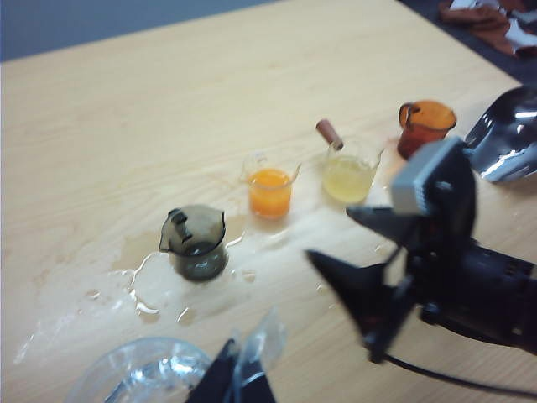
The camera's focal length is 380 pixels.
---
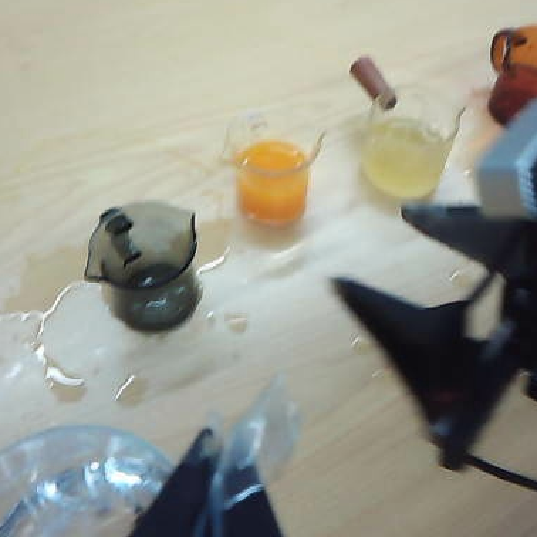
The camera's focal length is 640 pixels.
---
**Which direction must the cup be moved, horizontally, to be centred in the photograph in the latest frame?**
Left

